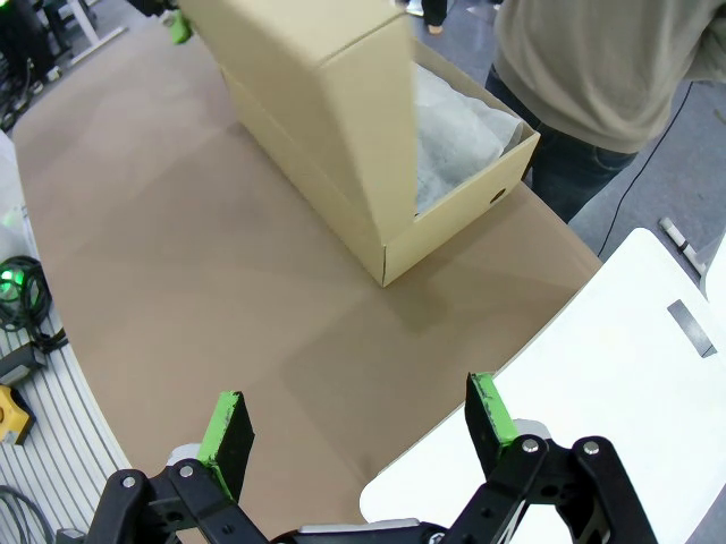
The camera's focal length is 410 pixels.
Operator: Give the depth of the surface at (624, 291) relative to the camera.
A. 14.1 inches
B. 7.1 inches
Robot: A
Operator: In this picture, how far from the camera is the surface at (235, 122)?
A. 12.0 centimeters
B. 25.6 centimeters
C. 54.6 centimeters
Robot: C
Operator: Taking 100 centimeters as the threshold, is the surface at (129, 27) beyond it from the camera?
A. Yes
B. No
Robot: A
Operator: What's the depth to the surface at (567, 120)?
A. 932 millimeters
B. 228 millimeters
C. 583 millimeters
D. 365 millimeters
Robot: C
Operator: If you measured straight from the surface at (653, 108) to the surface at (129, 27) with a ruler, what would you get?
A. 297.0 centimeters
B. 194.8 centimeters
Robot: A
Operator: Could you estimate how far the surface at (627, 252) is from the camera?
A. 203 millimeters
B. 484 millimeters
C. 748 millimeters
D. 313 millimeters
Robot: D
